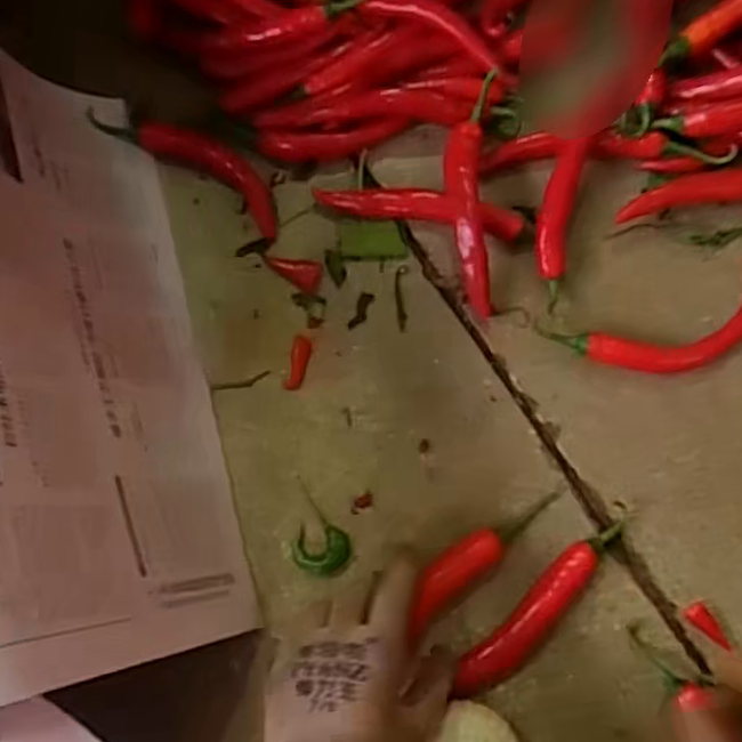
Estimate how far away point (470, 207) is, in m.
0.50
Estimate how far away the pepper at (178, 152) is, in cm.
53.5
